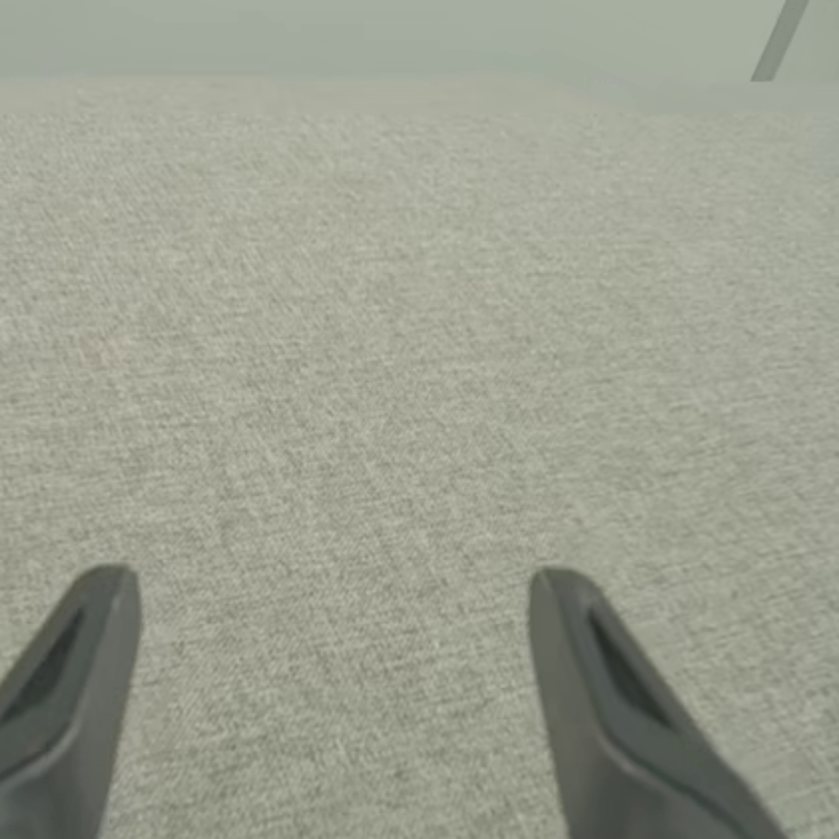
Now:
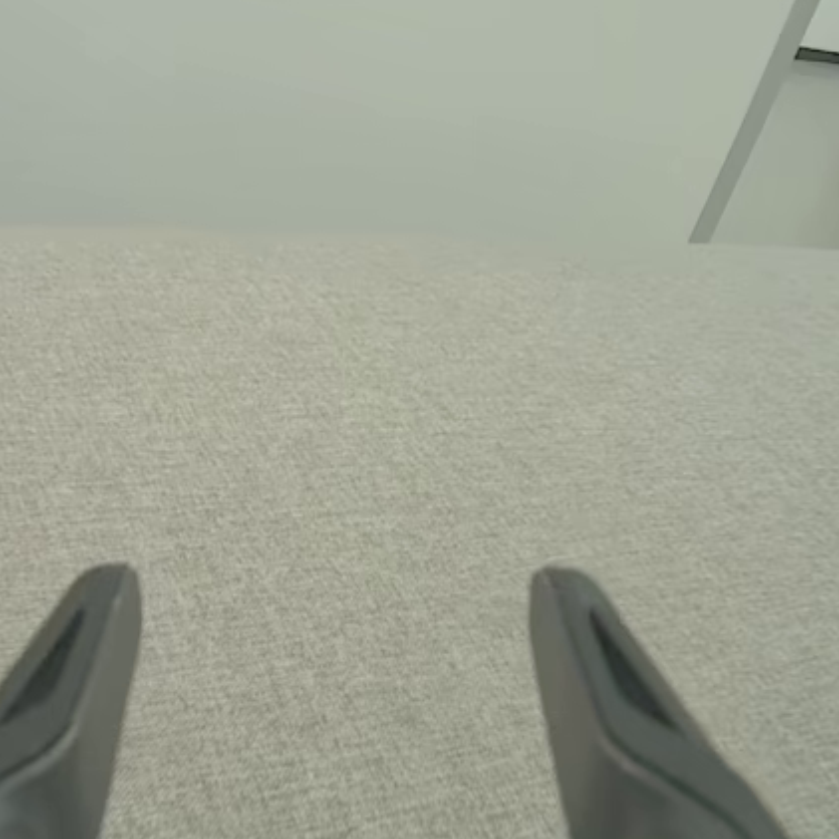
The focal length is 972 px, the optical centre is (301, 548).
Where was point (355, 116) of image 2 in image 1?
out of view
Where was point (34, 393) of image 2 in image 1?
[83, 241]
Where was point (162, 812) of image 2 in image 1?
[275, 686]
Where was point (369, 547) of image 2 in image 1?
[472, 395]
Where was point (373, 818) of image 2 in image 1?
[510, 687]
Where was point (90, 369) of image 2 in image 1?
[142, 215]
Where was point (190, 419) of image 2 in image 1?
[258, 264]
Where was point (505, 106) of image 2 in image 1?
out of view
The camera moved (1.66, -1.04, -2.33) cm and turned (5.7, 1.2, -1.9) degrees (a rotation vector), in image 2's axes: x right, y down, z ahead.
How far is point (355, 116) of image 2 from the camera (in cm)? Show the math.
In image 1: out of view, so can't triangulate
Depth ≈ 66.3 cm
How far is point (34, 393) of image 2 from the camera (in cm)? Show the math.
In image 1: (83, 241)
Lens distortion: small
With the camera's turn undone = (83, 241) rotated by (-5.7, -1.2, 1.9) degrees = (76, 336)
Parallax in y = 336 - 393 = -57 px
Pixels from centre = 336 - 548 = -212 px
Depth = (focal length × move down - pixels from centre × move ahead) / parallax = (972 × (-1.04) - (-212) × (-2.33)) / (-57) = (-1010.88 - 493.96) / (-57) = -1504.84 / (-57) = 26.4 cm
